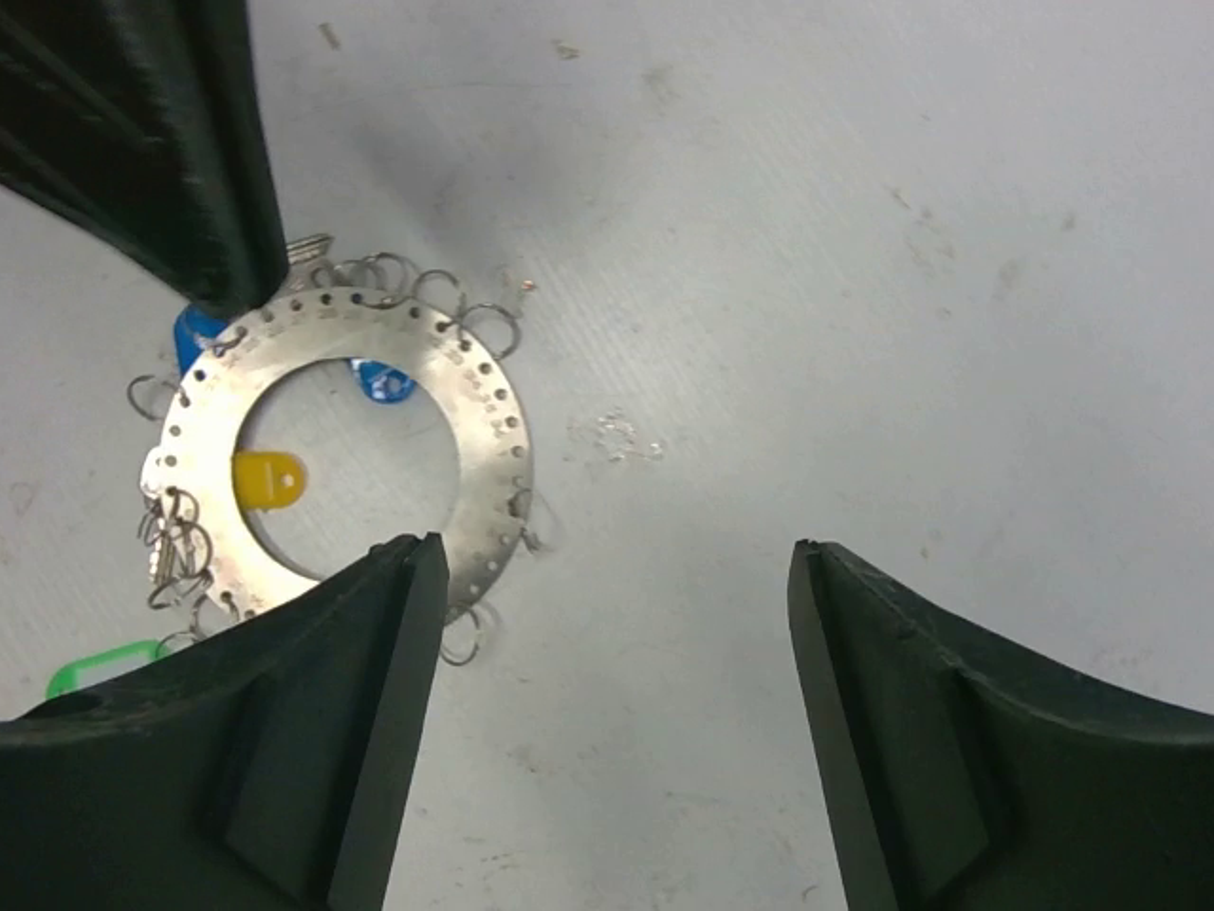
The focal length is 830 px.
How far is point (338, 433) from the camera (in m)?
0.317
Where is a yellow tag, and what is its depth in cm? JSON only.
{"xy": [272, 479], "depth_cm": 31.6}
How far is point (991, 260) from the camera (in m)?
0.318
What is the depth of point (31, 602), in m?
0.317
